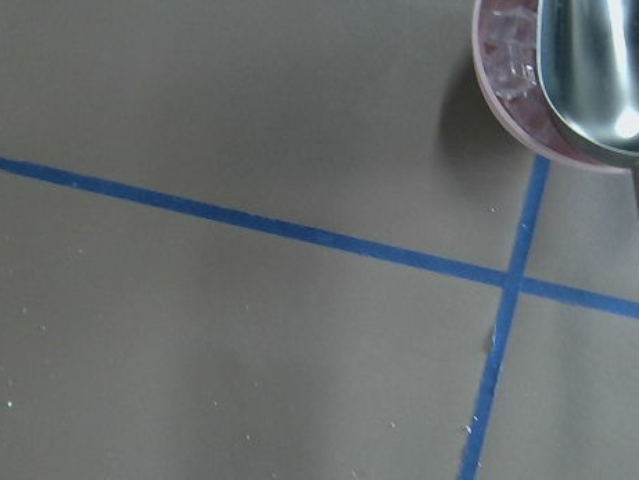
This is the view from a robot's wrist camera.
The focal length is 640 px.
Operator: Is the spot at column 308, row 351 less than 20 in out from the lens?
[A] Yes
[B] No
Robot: [A]
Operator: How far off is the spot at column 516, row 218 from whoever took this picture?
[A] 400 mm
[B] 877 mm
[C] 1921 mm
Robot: [A]
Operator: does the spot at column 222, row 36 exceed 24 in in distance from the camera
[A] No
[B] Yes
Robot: [A]
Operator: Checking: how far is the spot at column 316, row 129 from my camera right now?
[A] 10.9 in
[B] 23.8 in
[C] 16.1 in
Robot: [C]
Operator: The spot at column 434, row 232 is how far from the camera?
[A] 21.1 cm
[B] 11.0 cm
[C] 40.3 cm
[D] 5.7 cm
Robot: [C]
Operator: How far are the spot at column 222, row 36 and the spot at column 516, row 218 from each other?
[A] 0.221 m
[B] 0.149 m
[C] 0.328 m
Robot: [A]
